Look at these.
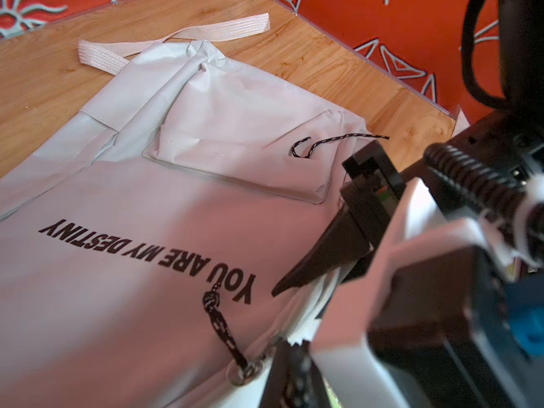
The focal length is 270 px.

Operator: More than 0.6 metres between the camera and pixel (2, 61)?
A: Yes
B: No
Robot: B
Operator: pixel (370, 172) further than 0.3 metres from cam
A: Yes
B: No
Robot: B
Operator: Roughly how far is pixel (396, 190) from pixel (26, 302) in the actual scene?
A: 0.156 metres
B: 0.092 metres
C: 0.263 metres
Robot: C
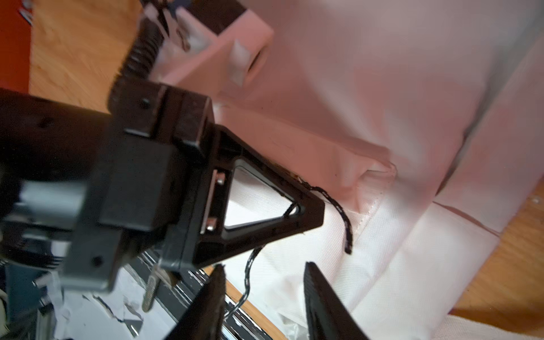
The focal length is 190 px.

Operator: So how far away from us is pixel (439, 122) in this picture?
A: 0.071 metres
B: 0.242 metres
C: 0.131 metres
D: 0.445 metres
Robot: C
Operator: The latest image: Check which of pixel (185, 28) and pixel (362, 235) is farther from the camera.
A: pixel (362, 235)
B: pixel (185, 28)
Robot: A
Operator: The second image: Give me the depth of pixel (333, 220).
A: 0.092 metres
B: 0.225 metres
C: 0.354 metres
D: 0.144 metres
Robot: D
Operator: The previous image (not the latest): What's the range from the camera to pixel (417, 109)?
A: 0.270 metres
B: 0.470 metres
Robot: B
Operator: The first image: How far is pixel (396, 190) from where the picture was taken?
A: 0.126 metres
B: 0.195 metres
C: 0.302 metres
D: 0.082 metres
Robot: A
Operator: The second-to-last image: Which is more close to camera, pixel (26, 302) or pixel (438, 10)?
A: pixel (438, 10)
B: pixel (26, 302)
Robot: B
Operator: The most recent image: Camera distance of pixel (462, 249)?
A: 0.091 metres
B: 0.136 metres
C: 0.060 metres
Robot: B
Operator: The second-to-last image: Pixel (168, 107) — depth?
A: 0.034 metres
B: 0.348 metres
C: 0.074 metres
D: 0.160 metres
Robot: B
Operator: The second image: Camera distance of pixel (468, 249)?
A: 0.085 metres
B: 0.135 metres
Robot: B
